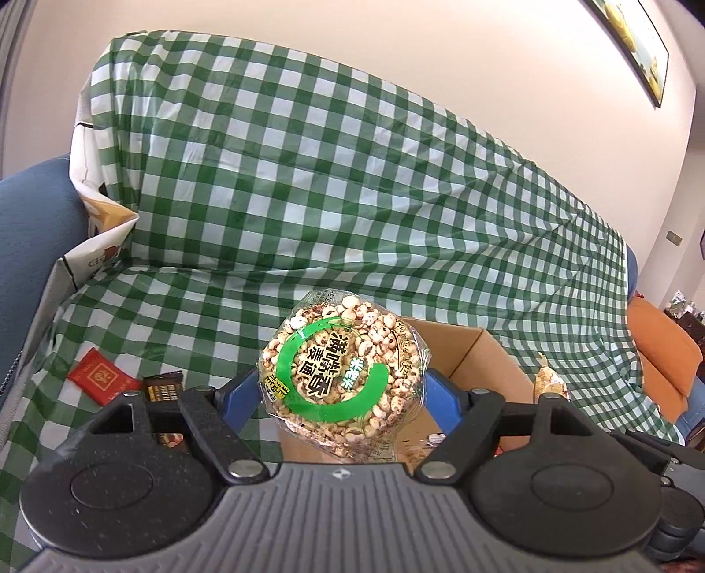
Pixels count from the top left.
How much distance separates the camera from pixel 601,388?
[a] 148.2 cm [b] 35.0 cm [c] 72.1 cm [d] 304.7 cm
[c] 72.1 cm
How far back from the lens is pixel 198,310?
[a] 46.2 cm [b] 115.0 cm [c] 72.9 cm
[a] 46.2 cm
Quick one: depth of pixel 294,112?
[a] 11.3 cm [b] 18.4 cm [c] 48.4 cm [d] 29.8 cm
[c] 48.4 cm
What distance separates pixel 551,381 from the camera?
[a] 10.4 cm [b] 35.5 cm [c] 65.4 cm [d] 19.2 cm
[d] 19.2 cm
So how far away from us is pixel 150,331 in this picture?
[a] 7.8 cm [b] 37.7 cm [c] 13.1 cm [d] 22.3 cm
[b] 37.7 cm
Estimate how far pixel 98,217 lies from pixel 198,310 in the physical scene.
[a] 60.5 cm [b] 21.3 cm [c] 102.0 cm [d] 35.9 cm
[b] 21.3 cm
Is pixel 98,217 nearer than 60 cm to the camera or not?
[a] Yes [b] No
[a] Yes
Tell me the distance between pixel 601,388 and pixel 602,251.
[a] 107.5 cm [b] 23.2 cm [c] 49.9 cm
[c] 49.9 cm
